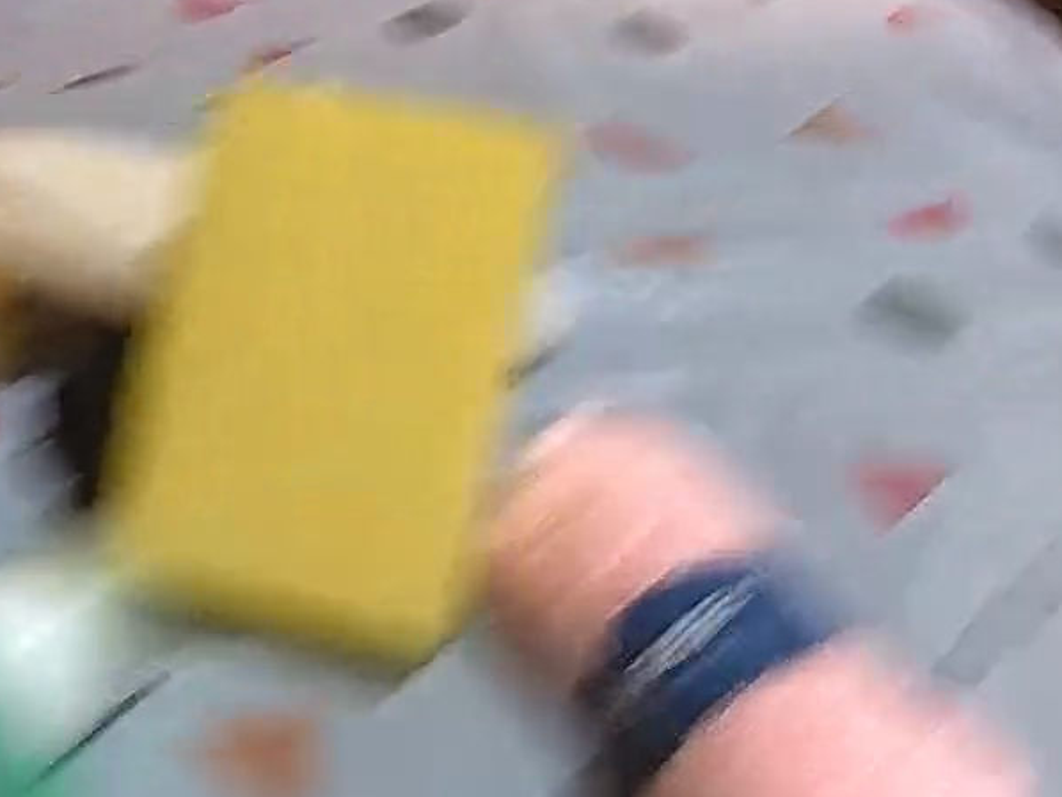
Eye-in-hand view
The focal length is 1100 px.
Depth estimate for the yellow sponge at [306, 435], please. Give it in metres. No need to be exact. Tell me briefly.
The depth of the yellow sponge at [306, 435] is 0.20 metres.
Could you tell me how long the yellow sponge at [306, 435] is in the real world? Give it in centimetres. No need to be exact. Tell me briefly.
The object referred to as the yellow sponge at [306, 435] is roughly 11 centimetres long.
